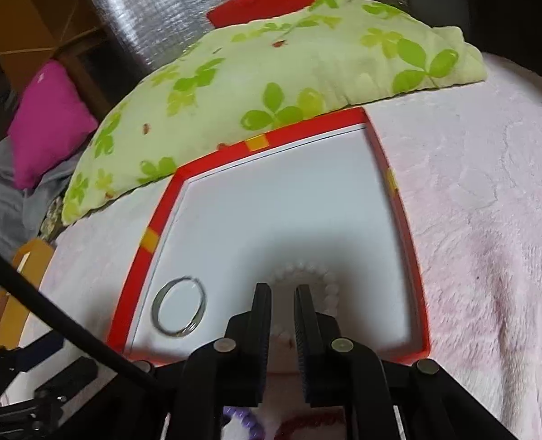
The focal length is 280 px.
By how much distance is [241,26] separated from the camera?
52.3 centimetres

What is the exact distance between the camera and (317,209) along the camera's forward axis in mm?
252

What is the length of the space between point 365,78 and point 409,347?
320 millimetres

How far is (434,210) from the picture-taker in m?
0.206

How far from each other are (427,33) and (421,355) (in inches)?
15.74

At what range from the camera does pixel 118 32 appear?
76.2 centimetres

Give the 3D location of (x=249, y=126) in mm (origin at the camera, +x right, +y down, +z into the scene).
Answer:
(-32, -133, 381)

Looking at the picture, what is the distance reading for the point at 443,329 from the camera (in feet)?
0.479

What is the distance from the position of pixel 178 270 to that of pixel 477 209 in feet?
0.951

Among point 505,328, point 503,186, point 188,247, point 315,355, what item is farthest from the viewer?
point 188,247

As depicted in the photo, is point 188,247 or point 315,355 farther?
point 188,247

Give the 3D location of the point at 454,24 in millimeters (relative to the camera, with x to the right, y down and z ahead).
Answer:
(596, -642, 590)

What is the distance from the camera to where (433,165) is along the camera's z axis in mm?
236

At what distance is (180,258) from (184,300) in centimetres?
5.6

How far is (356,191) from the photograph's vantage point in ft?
0.807

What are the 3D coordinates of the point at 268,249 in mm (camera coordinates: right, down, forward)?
(-2, 26, 244)

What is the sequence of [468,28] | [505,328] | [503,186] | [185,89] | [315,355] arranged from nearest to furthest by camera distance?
[315,355] < [505,328] < [503,186] < [185,89] < [468,28]

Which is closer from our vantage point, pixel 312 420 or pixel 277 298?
pixel 312 420

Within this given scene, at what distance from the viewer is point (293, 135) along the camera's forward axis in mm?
326

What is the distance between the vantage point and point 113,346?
0.216 meters

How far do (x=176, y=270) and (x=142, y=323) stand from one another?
6.8cm

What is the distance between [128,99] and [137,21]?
1.852 feet

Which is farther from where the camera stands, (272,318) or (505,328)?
(272,318)
